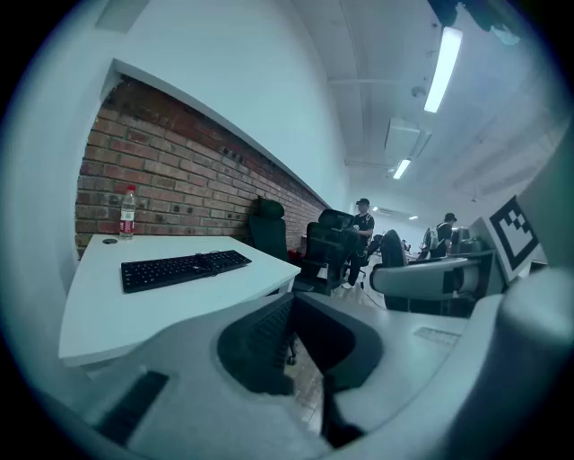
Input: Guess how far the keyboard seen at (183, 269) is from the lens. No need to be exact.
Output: I'd say 344 mm.
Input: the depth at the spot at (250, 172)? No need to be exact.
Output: Looks like 1001 mm.
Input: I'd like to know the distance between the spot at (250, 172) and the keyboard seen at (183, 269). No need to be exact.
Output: It's about 874 mm.
